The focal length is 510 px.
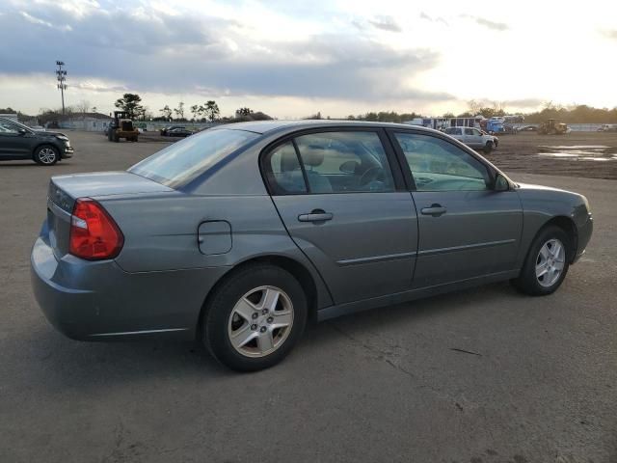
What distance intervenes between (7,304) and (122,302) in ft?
6.88

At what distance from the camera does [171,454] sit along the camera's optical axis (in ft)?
8.11

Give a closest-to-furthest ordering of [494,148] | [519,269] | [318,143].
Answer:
[318,143], [519,269], [494,148]

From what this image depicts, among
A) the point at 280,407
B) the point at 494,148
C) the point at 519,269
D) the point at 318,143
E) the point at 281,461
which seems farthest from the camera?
the point at 494,148

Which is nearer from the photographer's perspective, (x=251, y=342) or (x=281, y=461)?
(x=281, y=461)

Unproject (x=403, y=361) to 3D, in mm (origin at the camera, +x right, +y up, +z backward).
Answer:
(640, -873, -3459)

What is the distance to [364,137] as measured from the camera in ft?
12.6

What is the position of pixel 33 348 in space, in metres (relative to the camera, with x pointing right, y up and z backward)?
(-1.89, -0.80, -3.53)

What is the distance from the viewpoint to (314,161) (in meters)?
3.56

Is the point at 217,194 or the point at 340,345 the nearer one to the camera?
the point at 217,194

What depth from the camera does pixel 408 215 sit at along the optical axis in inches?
148

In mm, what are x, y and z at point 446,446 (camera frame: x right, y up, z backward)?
(692, -1073, -2568)

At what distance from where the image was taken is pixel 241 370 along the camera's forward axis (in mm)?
3230

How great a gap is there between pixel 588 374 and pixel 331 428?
179cm

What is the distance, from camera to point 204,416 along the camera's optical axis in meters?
2.79

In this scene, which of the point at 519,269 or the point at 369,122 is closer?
the point at 369,122

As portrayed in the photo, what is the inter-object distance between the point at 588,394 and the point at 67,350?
3360 millimetres

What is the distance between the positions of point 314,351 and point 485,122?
228 ft

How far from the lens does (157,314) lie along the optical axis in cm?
294

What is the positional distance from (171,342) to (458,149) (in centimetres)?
275

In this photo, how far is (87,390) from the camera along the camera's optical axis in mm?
3037

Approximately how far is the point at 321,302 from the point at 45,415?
5.74 feet

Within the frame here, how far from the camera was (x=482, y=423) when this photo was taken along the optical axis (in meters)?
2.75
